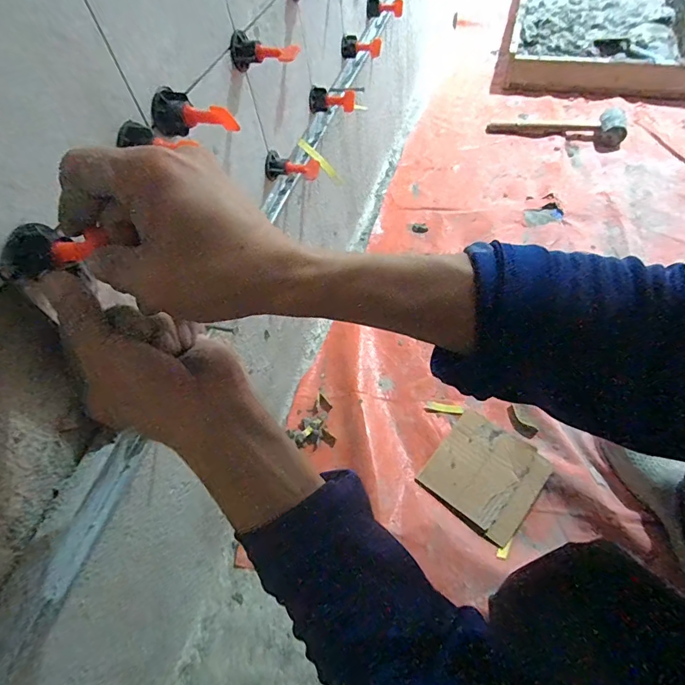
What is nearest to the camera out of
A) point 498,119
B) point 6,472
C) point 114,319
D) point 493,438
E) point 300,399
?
point 114,319

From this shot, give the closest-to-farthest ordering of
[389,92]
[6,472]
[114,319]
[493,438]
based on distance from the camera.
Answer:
[114,319] → [6,472] → [493,438] → [389,92]

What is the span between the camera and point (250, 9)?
407 mm

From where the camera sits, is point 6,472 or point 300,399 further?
point 300,399

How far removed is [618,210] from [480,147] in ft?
1.29

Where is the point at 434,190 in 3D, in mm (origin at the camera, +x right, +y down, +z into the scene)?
(228, -376, 1056)

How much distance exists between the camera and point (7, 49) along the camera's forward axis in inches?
8.76

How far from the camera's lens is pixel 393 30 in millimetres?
996

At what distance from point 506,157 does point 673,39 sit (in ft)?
2.61

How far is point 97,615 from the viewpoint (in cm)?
40.5

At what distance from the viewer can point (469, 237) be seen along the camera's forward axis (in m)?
0.97

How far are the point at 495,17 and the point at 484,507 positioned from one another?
71.51 inches

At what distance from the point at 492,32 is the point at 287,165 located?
5.045ft

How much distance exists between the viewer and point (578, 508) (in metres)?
0.62

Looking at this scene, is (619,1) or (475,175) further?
(619,1)

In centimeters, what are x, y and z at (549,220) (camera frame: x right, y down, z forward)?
(47.0, -27.6, 95.9)

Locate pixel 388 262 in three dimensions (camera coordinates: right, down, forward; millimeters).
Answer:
(25, -42, 226)

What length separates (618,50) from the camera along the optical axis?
1.20 meters

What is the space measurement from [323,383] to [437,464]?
238 millimetres

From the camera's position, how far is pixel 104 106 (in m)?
0.28

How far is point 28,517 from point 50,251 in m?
0.20

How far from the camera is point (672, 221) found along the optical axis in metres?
0.94

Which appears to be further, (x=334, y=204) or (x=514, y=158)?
(x=514, y=158)
